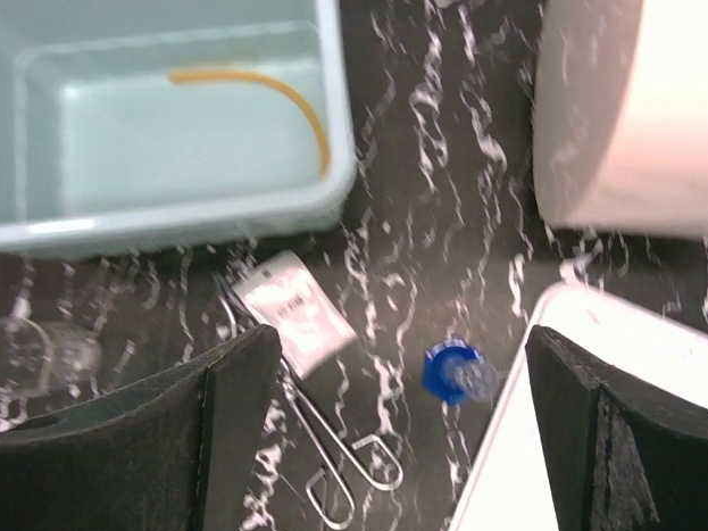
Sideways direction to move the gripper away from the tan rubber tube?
right
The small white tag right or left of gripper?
left
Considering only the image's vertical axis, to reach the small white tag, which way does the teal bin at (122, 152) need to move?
down
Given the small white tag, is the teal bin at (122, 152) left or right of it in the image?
left
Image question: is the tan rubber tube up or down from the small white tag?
up
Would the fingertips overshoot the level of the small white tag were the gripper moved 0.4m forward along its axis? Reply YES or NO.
YES
